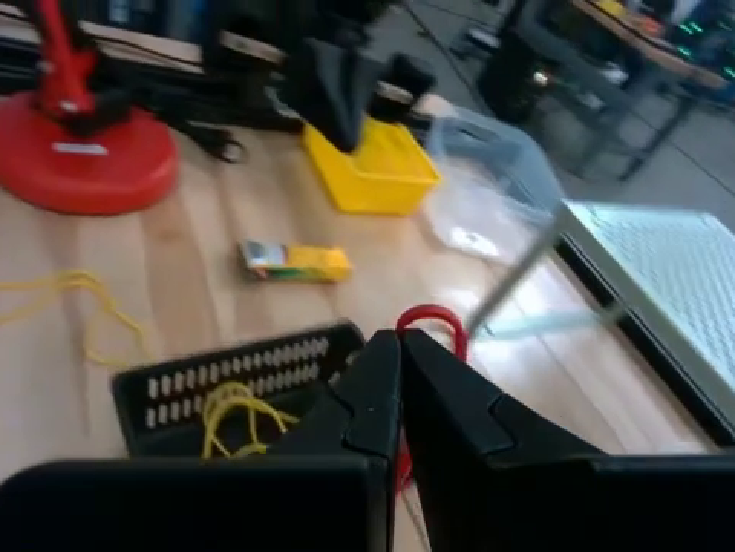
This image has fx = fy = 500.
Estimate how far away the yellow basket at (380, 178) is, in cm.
54.3
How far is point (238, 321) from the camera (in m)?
0.374
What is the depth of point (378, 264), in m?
0.486
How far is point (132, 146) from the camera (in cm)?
42.6
